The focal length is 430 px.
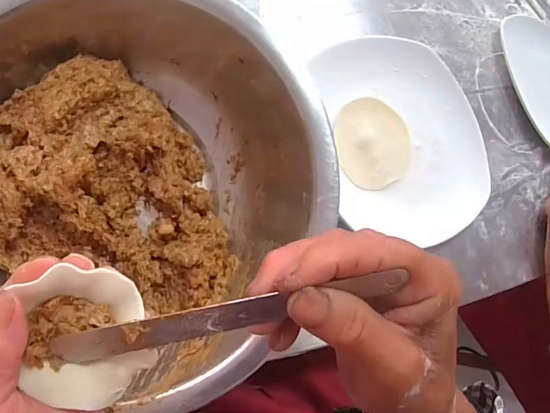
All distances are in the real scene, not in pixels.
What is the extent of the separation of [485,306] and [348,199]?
0.469 meters

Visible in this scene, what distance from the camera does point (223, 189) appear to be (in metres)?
0.309

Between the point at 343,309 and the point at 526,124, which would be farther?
the point at 526,124

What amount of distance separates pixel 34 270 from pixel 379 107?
0.296 meters

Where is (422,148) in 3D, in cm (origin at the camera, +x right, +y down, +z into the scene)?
(12.9, -5.1, 35.5)

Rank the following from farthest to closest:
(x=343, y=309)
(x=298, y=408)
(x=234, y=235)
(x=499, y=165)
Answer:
(x=499, y=165), (x=298, y=408), (x=234, y=235), (x=343, y=309)

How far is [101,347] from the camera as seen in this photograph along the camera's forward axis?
17.0 cm

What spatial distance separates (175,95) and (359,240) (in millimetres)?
207

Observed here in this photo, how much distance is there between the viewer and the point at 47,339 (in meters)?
0.155

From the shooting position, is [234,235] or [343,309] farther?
[234,235]

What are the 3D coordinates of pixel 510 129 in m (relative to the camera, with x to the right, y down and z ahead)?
(0.253, -0.087, 0.401)

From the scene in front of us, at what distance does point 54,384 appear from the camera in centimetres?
16.1

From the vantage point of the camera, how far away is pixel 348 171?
0.330 metres

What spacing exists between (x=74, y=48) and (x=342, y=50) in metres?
0.220

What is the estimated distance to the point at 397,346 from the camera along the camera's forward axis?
15.6 centimetres

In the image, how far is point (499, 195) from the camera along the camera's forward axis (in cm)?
38.3

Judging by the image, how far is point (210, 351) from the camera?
235mm

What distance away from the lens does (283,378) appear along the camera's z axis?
1.139 ft

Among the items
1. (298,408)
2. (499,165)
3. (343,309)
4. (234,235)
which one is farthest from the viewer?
(499,165)

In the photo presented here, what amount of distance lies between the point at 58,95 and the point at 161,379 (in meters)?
0.186

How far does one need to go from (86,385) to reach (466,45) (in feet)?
1.507

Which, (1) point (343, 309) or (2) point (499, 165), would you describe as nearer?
(1) point (343, 309)

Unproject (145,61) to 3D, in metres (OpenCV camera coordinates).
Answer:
(-0.095, -0.114, 0.309)
